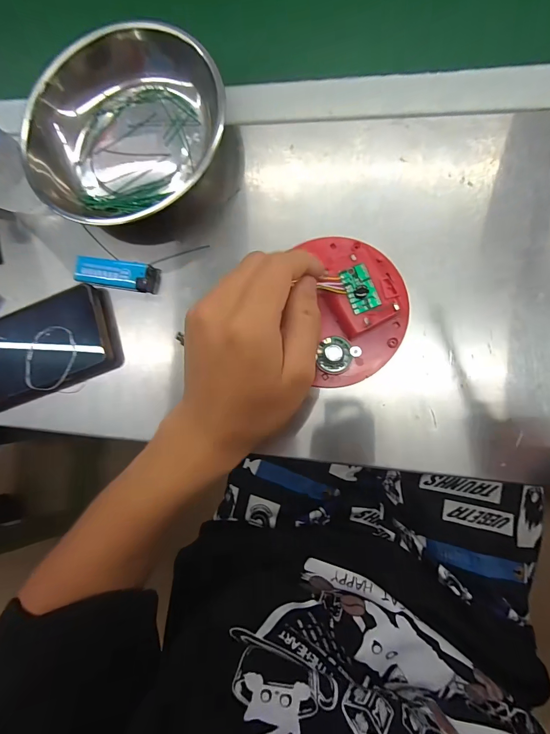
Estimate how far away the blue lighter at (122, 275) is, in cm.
30.8
